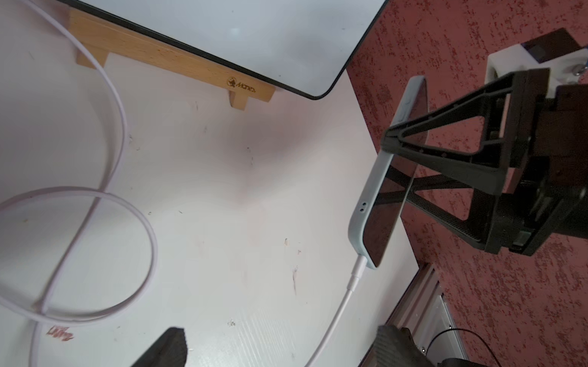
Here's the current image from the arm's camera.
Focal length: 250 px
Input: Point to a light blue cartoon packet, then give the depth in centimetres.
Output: I can't see the light blue cartoon packet here.
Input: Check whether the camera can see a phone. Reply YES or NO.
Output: YES.
